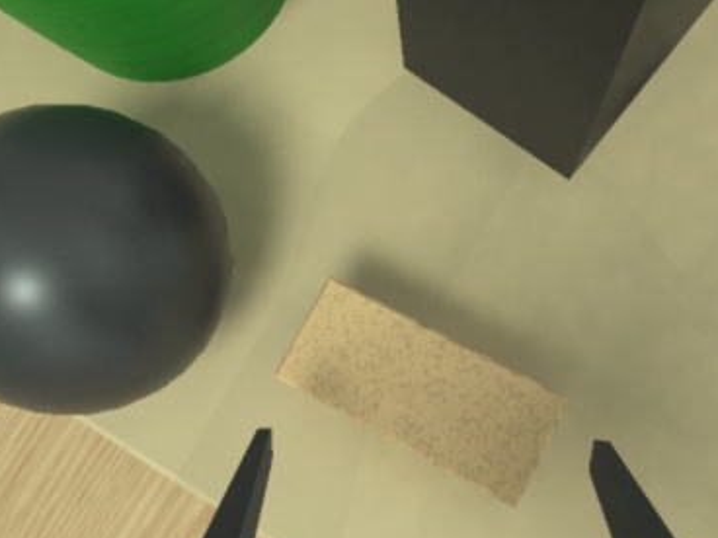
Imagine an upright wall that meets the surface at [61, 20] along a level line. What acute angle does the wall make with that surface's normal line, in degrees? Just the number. 80
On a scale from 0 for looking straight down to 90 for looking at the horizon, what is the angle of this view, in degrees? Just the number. 16
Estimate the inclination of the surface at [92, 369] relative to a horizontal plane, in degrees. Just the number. 63
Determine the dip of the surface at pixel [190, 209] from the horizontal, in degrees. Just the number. 66
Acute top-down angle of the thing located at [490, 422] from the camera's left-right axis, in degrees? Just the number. 29
